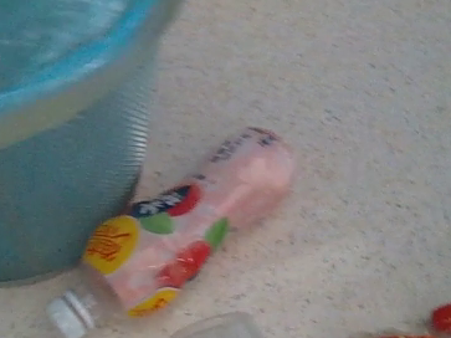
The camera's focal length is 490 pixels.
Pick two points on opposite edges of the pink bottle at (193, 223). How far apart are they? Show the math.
Real span: about 20.3 cm
Endpoints: (51, 320), (292, 157)
Span in the image = sqrt((292 - 51)^2 + (320 - 157)^2) = 291 px
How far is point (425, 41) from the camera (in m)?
0.486
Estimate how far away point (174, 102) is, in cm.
43.5
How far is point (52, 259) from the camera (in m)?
0.331
